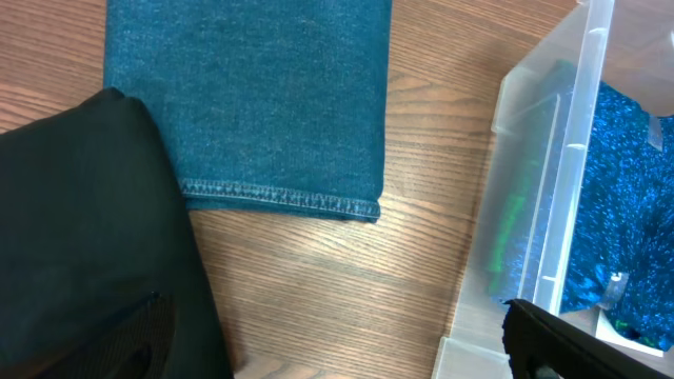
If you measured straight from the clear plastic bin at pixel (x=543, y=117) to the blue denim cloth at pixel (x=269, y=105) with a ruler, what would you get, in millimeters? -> 204 millimetres.
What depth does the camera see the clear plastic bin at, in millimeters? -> 250 millimetres.
